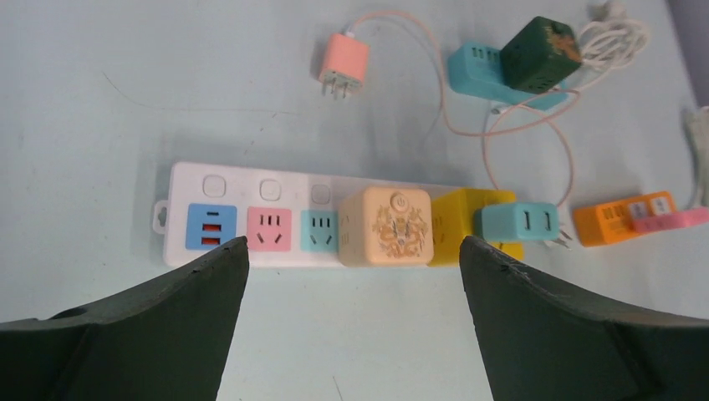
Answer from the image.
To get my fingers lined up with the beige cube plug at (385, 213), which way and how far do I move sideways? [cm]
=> 2.1 cm right, more or less.
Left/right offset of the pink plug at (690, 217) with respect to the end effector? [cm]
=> Estimate: 36.8 cm right.
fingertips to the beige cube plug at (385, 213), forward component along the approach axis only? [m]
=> 0.075 m forward.
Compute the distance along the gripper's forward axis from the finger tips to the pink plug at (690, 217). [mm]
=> Close to 156 mm.
